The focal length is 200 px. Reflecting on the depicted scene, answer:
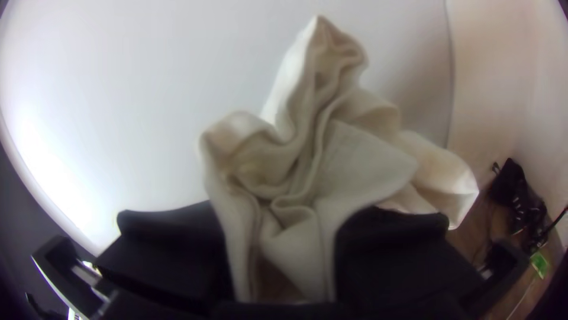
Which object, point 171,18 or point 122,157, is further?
point 122,157

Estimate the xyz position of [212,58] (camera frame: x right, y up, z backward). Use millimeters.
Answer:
(-120, 129, -307)

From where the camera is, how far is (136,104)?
0.33m

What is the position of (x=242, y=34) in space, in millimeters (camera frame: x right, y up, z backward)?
(-68, 162, -293)

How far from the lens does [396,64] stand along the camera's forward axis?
13.71 inches

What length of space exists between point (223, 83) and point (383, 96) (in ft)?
1.04

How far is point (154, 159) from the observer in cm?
40.0

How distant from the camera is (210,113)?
0.36 m

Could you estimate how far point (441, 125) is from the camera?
1.501 ft

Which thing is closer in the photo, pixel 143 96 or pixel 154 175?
pixel 143 96

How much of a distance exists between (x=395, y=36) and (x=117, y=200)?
871 millimetres

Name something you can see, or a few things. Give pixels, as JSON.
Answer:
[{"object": "t-shirt", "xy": [295, 153]}]

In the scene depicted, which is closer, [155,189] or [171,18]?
[171,18]

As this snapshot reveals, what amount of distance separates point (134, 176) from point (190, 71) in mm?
338

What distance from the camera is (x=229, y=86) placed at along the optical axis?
0.34m

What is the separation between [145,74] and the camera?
29.9 centimetres

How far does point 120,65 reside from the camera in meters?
0.28

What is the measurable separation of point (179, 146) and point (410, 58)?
0.52 metres
